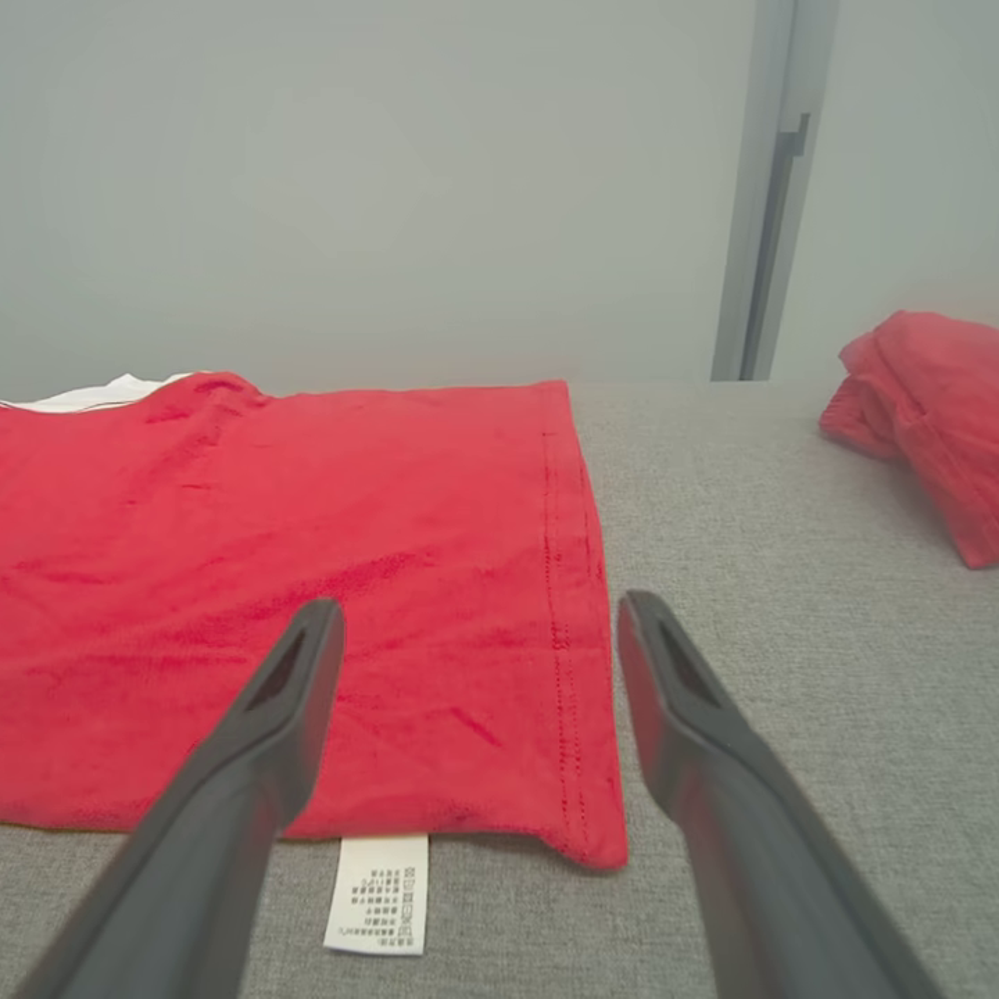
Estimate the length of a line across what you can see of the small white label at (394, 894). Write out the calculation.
Real size ≈ 2.5 cm
Opposite edges: (334, 892), (427, 896)
Size in the image = √((427 − 334)² + (896 − 892)²) = 93 px
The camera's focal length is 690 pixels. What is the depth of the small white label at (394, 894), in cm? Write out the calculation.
Distance from the camera = focal length × real size / size in the image = 690 × 2.5 / 93 = 18.5 cm
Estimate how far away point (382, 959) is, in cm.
17.4
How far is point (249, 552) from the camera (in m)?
0.294
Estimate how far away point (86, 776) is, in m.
0.209
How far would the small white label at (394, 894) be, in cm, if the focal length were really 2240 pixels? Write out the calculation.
Distance from the camera = focal length × real size / size in the image = 2240 × 2.5 / 93 = 60.2 cm
